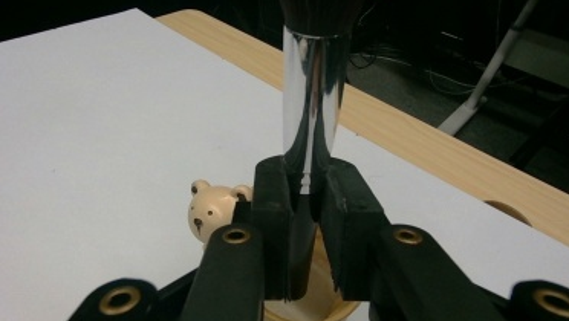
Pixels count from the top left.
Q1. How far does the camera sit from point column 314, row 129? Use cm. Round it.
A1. 8 centimeters.

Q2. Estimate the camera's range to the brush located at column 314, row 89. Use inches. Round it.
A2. 3 inches.

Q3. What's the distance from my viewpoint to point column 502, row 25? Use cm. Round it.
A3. 155 centimeters.

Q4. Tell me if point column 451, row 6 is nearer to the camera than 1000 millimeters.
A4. No.

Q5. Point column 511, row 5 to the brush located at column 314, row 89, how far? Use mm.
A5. 1852 millimeters.

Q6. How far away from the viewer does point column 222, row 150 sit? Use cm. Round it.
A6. 30 centimeters.

